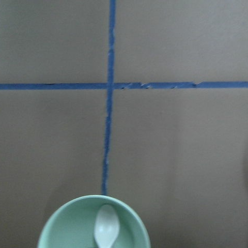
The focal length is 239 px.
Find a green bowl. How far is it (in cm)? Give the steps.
Pixel: (52, 227)
Opposite edges: (47, 221), (142, 221)
Span in the image = 142 − 47 = 95 px
True span ≈ 11.6 cm
Distance from the camera = focal length × true span / span in the image = 239 × 11.6 / 95 = 29.2 cm
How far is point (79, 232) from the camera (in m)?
0.329
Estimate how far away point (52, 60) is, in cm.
38.1
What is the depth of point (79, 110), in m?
0.368
